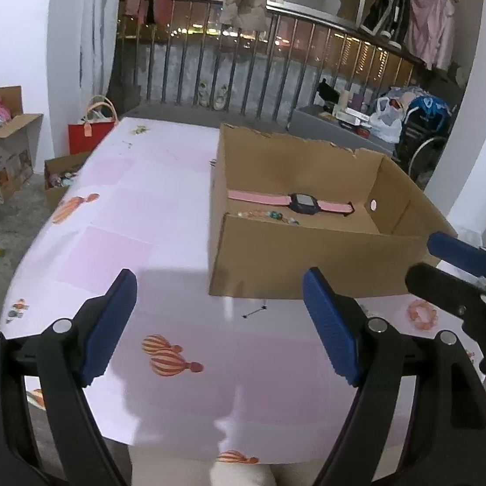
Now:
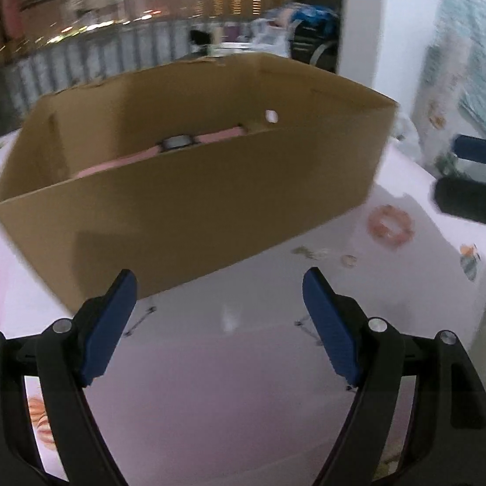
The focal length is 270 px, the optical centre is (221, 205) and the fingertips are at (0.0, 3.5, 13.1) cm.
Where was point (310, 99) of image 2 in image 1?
[405, 208]
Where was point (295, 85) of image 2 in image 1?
[399, 192]
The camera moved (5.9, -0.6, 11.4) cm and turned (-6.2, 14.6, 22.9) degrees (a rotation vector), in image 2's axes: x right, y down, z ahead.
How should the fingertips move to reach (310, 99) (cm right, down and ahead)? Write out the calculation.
Same point in image 1: (405, 208)
Lens distortion: too large to triangulate
Depth by eye ≈ 28.7 cm
Right of the camera ≈ 10.5 cm
Down from the camera ≈ -12.5 cm
Offset = (right, down, depth) - fingertips = (10.5, -12.5, 28.7) - (0.0, 3.5, 13.1) = (10.5, -16.0, 15.6) cm
Between the fingers? no
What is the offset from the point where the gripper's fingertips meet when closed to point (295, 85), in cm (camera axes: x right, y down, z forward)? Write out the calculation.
Same point in image 1: (399, 192)
Lens distortion: too large to triangulate
Depth by eye ≈ 29.9 cm
Right of the camera ≈ 9.1 cm
Down from the camera ≈ -14.8 cm
Offset = (right, down, depth) - fingertips = (9.1, -14.8, 29.9) - (0.0, 3.5, 13.1) = (9.1, -18.3, 16.8) cm
Between the fingers? no
